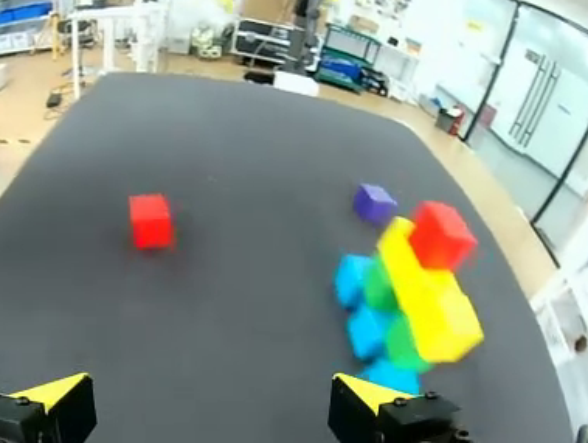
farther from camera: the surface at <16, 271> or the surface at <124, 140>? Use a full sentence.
In this photo, of the surface at <16, 271> and the surface at <124, 140>, the more distant one is the surface at <124, 140>.
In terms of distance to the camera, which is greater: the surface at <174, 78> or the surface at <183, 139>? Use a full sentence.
As for the surface at <174, 78> and the surface at <183, 139>, the farther away is the surface at <174, 78>.
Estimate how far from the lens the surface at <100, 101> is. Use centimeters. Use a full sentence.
From the viewpoint of this photo, the surface at <100, 101> is 42.5 centimeters away.
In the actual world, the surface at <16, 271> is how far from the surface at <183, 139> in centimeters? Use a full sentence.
The estimated distance from the surface at <183, 139> to the surface at <16, 271> is 26.1 centimeters.
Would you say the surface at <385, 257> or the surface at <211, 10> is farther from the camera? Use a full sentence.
Comparing how far the surface at <385, 257> and the surface at <211, 10> are from the camera, the farther is the surface at <211, 10>.
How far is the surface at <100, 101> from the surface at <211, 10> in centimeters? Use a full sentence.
Measured point to point, the surface at <100, 101> and the surface at <211, 10> are 364.8 centimeters apart.
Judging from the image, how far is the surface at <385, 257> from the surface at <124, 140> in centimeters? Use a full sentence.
In the real scene, the surface at <385, 257> and the surface at <124, 140> are separated by 32.4 centimeters, point to point.
